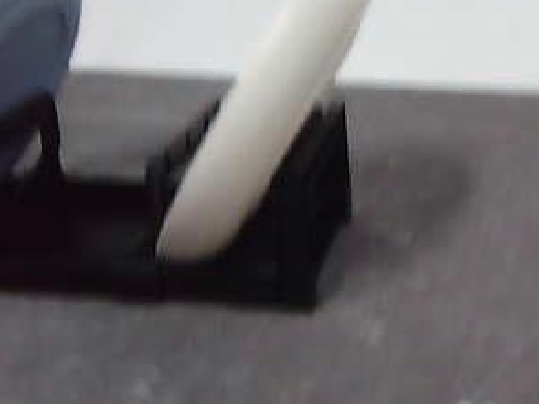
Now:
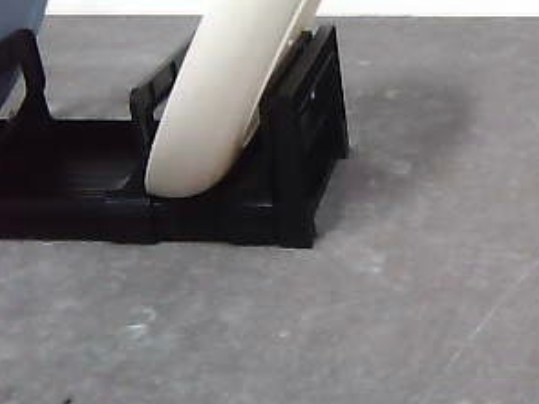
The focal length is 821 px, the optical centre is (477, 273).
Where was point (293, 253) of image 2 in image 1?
[295, 317]
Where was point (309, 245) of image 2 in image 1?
[311, 310]
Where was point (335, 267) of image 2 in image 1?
[335, 334]
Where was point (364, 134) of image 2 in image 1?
[367, 202]
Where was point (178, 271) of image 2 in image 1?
[182, 333]
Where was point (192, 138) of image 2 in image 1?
[206, 208]
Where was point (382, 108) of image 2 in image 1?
[384, 177]
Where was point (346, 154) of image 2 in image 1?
[349, 222]
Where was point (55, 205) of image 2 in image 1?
[66, 264]
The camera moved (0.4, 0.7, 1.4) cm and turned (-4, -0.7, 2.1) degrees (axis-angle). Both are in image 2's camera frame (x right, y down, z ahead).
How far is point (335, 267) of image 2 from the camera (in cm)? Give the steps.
In image 1: (335, 334)
Lens distortion: small
Corrected for the turn = (335, 334) rotated by (4, 0.7, -2.1) degrees = (347, 281)
Parallax in y = 281 − 267 = 14 px
Pixels from centre = 281 − 273 = 8 px
Depth = (focal length × move down − pixels from centre × move ahead) / parallax = (821 × 0.7 − 8 × 1.4) / 14 = (574.7 − 11.2) / 14 = 563.5 / 14 = 40.2 cm
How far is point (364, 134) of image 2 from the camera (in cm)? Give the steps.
In image 1: (367, 202)
Lens distortion: small
Corrected for the turn = (367, 202) rotated by (4, 0.7, -2.1) degrees = (373, 148)
Parallax in y = 148 − 134 = 14 px
Pixels from centre = 148 − 273 = -125 px
Depth = (focal length × move down − pixels from centre × move ahead) / parallax = (821 × 0.7 − (-125) × 1.4) / 14 = (574.7 − (-175)) / 14 = 749.7 / 14 = 53.6 cm
